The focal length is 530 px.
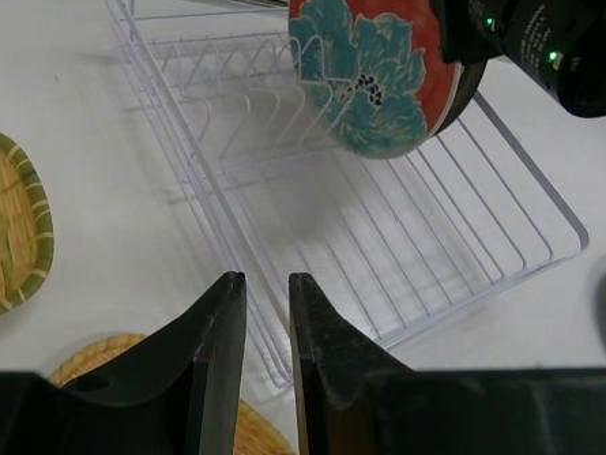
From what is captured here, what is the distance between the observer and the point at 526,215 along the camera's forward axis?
0.629m

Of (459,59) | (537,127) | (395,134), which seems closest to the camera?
(459,59)

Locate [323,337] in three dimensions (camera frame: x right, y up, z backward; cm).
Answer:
(0.4, -2.0, -9.5)

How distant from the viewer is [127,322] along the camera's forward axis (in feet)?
1.324

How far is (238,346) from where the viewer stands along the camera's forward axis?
0.138 metres

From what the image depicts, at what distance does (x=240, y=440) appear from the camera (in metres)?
0.371

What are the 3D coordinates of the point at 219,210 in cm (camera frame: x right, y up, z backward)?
(-7.6, 1.6, -48.4)

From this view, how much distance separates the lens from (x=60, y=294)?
1.298 ft

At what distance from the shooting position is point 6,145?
404 millimetres

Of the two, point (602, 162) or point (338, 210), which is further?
point (602, 162)

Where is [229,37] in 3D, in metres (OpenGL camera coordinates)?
(-0.085, 0.219, -0.608)

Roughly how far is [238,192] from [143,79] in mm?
158

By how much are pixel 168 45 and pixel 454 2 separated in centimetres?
36.5

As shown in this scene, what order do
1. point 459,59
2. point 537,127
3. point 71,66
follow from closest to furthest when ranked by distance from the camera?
point 459,59 < point 71,66 < point 537,127

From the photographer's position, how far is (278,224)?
502mm

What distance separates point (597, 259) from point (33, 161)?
2.034 feet

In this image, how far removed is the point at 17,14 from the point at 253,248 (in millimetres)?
339

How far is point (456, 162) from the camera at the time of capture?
63.9cm

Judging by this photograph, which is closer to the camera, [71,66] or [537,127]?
[71,66]

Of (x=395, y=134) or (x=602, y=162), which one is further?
(x=602, y=162)

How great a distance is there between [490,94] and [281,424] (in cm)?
55.4

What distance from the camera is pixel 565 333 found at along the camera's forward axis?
1.843 ft

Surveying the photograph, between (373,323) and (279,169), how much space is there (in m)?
0.178
